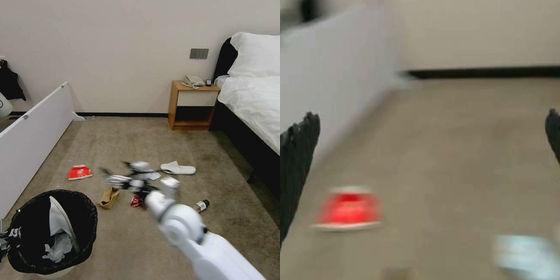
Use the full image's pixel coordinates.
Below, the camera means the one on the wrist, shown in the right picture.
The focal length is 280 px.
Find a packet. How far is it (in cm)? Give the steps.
Position in the image: (349, 208)
Edge pixels: (322, 208), (380, 208)
Apparent span = 380 - 322 = 58 px
Physical span ≈ 18.5 cm
Depth = focal length · physical span / apparent span = 280 · 18.5 / 58 = 89.3 cm
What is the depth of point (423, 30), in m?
1.667
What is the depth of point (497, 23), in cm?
147.9
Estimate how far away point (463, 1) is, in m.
1.519
